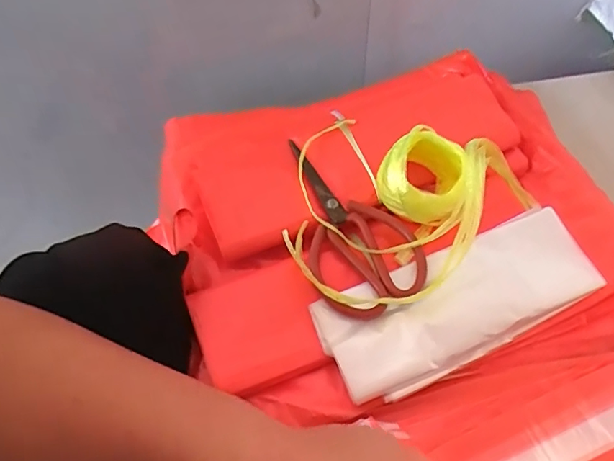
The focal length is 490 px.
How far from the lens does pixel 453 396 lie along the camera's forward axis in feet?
1.432

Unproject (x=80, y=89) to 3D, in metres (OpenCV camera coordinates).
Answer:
(-0.392, -0.245, 0.871)

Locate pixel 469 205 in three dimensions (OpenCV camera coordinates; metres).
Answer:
(0.145, -0.022, 0.432)

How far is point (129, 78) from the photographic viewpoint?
0.826 meters

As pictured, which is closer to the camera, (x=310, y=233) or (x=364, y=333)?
(x=364, y=333)

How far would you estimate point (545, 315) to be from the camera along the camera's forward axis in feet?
1.473

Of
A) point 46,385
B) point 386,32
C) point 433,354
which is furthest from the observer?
point 386,32

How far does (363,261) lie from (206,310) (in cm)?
15.2

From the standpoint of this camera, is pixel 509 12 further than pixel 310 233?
Yes

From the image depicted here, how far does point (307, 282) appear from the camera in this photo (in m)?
0.463

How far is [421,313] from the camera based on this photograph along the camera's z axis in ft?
1.439

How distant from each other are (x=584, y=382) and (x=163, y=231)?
1.624ft

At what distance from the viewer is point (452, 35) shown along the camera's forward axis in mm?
697

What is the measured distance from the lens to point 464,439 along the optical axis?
38.0 cm

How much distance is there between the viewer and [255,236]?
47.4cm

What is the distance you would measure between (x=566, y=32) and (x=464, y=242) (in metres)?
0.492

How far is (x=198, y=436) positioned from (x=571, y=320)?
0.354 m

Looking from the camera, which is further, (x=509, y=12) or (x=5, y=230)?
(x=5, y=230)

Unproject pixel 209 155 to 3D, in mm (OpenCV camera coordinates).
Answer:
(-104, -80, 530)

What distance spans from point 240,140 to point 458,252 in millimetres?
269

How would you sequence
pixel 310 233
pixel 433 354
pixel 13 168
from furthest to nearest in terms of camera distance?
pixel 13 168 > pixel 310 233 > pixel 433 354

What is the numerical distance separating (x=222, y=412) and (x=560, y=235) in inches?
13.51

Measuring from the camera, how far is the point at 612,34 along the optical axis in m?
0.642
